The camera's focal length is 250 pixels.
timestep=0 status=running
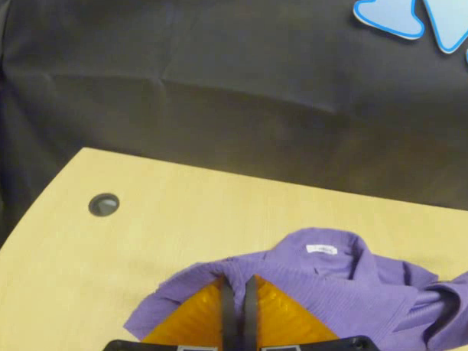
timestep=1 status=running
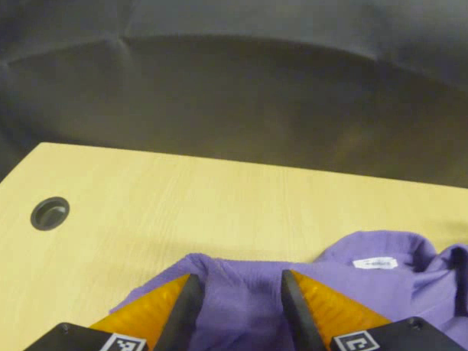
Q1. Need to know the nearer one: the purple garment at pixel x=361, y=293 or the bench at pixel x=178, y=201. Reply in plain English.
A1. In this photo, of the purple garment at pixel x=361, y=293 and the bench at pixel x=178, y=201, the one closer to the camera is the purple garment.

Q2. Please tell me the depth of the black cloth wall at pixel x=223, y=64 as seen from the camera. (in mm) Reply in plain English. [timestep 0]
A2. In camera coordinates, the black cloth wall at pixel x=223, y=64 has a depth of 346 mm.

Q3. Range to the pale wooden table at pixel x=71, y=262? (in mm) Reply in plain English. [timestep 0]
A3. The camera's distance to the pale wooden table at pixel x=71, y=262 comes out to 283 mm.

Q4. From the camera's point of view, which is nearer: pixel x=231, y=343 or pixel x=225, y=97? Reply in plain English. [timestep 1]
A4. Out of pixel x=231, y=343 and pixel x=225, y=97, closest to the camera is pixel x=231, y=343.

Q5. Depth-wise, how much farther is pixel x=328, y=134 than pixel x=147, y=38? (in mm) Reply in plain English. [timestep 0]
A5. Pixel x=328, y=134 sits deeper in the scene than pixel x=147, y=38, by 78 mm.

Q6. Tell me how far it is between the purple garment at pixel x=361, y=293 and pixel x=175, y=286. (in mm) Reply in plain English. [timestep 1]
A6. The purple garment at pixel x=361, y=293 and pixel x=175, y=286 are 146 mm apart.

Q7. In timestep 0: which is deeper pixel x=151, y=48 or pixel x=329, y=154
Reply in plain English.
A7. Checking pixel x=151, y=48 against pixel x=329, y=154, the farther from the camera turns out to be pixel x=329, y=154.

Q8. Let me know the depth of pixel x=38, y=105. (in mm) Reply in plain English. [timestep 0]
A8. The z-distance from the camera to pixel x=38, y=105 is 439 mm.

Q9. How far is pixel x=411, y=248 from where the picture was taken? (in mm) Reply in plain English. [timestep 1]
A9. Pixel x=411, y=248 lies at roughly 204 mm from the camera.

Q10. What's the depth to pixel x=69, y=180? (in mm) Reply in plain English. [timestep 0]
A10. In camera coordinates, pixel x=69, y=180 has a depth of 417 mm.

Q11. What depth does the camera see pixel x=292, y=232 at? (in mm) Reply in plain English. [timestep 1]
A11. In camera coordinates, pixel x=292, y=232 has a depth of 256 mm.

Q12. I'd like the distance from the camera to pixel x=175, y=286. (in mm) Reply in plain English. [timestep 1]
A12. Along the camera's viewing axis, pixel x=175, y=286 is 123 mm out.

